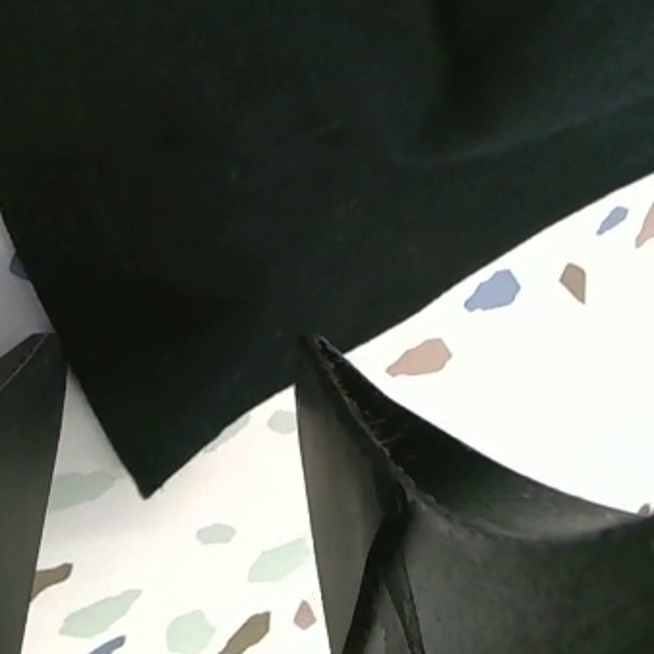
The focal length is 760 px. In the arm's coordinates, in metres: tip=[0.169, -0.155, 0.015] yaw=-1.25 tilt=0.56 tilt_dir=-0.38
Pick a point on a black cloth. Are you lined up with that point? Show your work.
Black cloth: at (318, 26)
Where the gripper would land: (156, 321)
Error right in the picture ≈ 0.034 m
Error up in the picture ≈ 0.059 m
Picture right, in the arm's axes = (cos(yaw), sin(yaw)) = (cos(-1.25), sin(-1.25)) = (0.315, -0.949)
Picture up, in the arm's axes = (-sin(yaw), cos(yaw)) = (0.949, 0.315)
Move = error right * picture right + error up * picture up = 0.034 * (0.315, -0.949) + 0.059 * (0.949, 0.315) = (0.067, -0.014) m
Goal = tip + move = (0.169, -0.155) + (0.067, -0.014) = (0.236, -0.169) m
Length of the move = sqrt(0.067^2 + (-0.014)^2) = 0.068 m
Lined up (within 0.02 m)? 0.068 >= 0.02, so no
